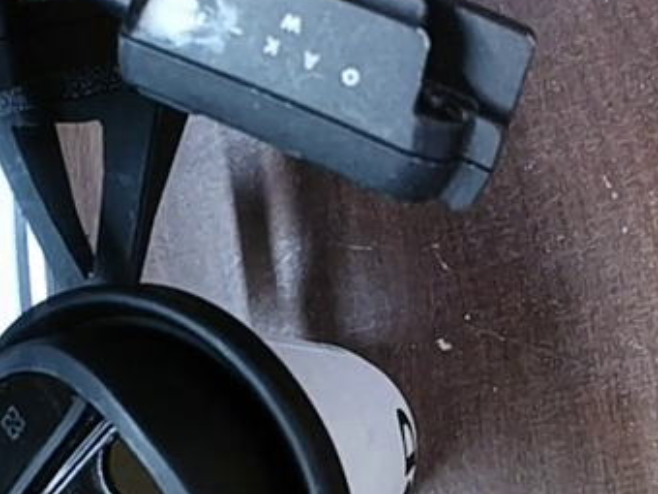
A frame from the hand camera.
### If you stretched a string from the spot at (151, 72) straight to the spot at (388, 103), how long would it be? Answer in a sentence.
A string stretched from the spot at (151, 72) to the spot at (388, 103) would measure 3.1 cm.

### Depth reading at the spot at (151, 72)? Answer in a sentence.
The range from the camera to the spot at (151, 72) is 8.0 cm.

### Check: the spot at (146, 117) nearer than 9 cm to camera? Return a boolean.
False

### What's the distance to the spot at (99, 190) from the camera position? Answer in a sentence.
Looking through the camera, the spot at (99, 190) is about 25.2 cm away.

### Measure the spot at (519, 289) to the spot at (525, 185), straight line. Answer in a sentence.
Measured in 3D, the distance from the spot at (519, 289) to the spot at (525, 185) is 3.2 cm.

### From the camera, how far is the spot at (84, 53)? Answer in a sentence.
The camera is separated from the spot at (84, 53) by 12.0 cm.

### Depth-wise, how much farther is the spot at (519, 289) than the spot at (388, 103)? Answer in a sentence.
Seen from the camera, the spot at (519, 289) lies further off than the spot at (388, 103) by about 11.9 cm.

